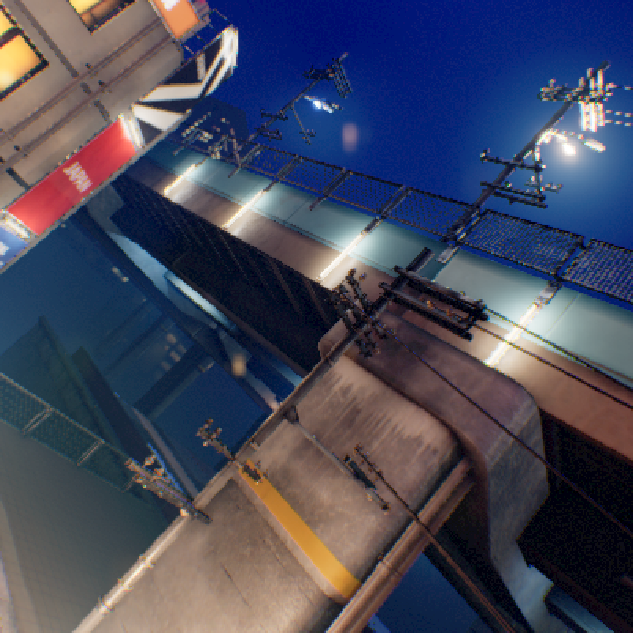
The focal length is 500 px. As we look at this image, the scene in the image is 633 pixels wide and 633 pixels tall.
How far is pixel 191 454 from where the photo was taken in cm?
3915

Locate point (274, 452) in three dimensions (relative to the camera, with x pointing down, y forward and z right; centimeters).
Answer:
(259, 1006, -84)

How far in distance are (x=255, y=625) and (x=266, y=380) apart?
100ft

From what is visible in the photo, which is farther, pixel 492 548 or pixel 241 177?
pixel 241 177

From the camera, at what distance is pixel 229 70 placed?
1732 centimetres

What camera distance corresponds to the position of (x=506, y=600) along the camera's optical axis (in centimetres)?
1523

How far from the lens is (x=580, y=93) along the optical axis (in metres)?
14.5

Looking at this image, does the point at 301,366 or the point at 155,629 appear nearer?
the point at 155,629

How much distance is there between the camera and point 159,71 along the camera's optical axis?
1413cm

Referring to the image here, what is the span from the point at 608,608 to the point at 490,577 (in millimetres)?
3371

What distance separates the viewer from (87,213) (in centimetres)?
2860

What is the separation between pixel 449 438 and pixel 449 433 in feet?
0.26

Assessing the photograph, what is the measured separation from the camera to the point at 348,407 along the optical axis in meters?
10.0

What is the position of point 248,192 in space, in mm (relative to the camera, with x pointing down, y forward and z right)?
(-4477, 17599, -2487)

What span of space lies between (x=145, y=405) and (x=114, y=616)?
49.9m

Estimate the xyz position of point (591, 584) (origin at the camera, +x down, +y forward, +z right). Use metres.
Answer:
(5.10, 10.64, 5.25)

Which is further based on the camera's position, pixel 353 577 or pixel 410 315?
pixel 410 315

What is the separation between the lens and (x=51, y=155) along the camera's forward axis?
43.3ft

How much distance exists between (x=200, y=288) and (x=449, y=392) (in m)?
14.8

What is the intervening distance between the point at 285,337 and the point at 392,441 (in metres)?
8.79

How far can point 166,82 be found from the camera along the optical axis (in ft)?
48.3

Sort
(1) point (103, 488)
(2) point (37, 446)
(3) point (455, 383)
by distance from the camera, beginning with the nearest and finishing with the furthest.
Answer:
(3) point (455, 383) → (2) point (37, 446) → (1) point (103, 488)

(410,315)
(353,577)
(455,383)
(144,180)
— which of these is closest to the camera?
(353,577)
